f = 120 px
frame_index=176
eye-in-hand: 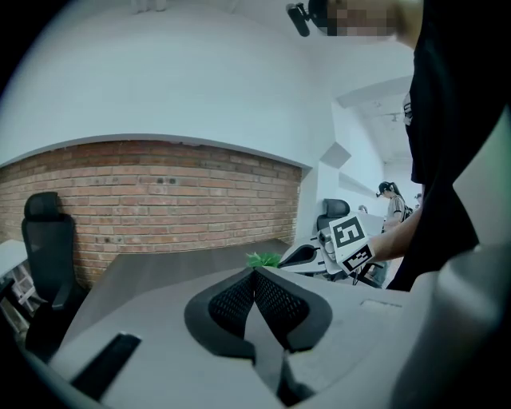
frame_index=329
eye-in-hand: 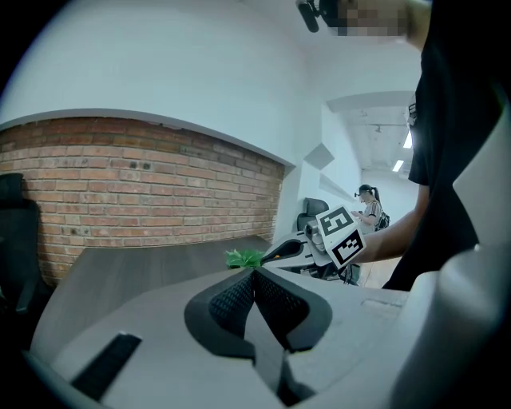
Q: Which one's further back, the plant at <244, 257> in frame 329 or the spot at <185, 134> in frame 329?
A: spot at <185, 134> in frame 329
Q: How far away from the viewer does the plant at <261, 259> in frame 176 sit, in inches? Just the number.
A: 18.6
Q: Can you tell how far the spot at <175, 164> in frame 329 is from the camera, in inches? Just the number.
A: 22.3
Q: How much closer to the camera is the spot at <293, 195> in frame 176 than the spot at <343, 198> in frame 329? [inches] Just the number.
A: 65.9
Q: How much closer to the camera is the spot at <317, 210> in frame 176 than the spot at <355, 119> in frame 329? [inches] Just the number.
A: 36.1
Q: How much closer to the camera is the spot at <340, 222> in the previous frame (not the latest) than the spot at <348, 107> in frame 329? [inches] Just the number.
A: 25.0
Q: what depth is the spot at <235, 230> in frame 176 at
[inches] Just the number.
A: 33.5
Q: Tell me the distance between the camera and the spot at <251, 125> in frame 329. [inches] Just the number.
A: 26.3
